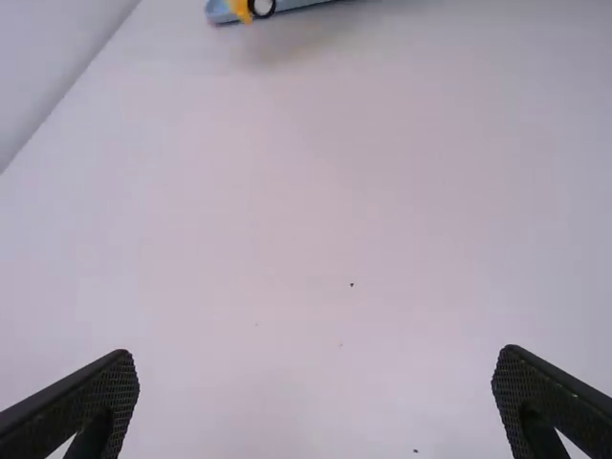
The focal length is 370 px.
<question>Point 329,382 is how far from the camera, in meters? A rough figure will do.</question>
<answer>About 0.20 meters from the camera.</answer>
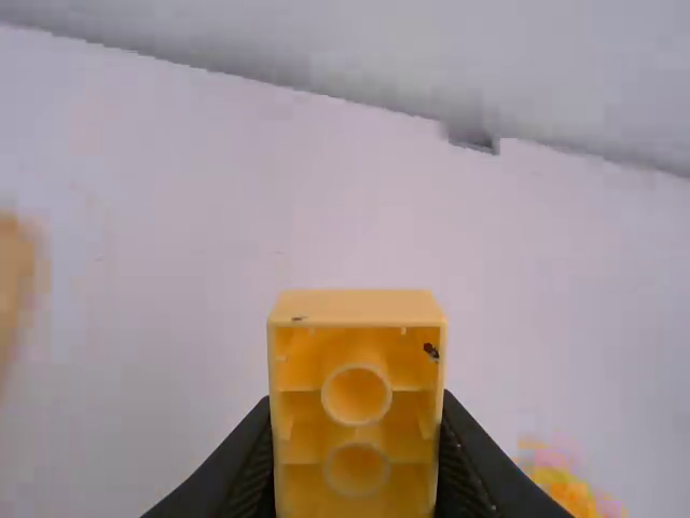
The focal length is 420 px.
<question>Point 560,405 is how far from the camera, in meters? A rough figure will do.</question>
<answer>About 0.33 meters from the camera.</answer>
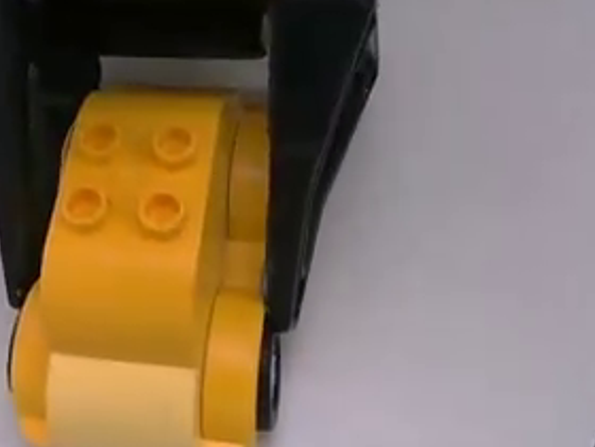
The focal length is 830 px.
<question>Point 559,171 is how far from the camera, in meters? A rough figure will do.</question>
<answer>About 0.24 meters from the camera.</answer>
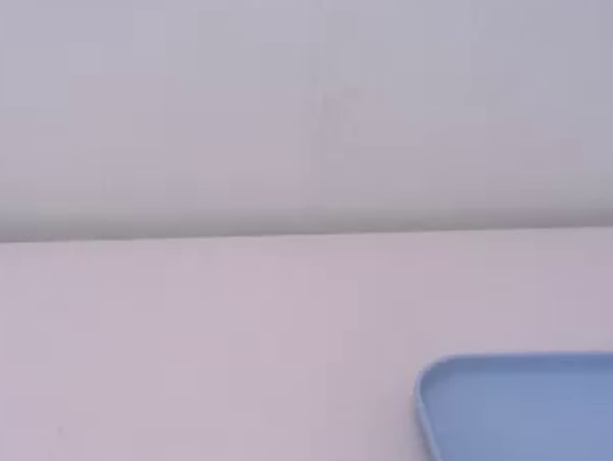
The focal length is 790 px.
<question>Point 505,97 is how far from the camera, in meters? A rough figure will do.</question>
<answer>About 0.59 meters from the camera.</answer>
